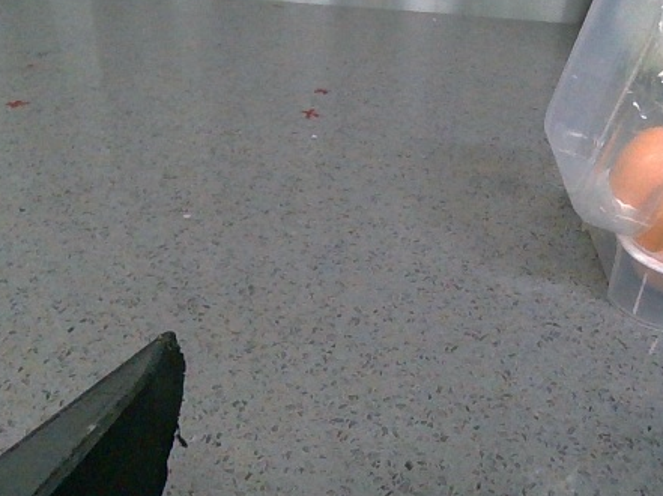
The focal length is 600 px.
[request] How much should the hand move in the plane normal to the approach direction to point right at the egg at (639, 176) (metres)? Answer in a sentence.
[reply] The gripper should go 0.103 metres to the right and 0.036 metres down.
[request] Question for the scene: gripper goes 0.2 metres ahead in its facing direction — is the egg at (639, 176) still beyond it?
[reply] No
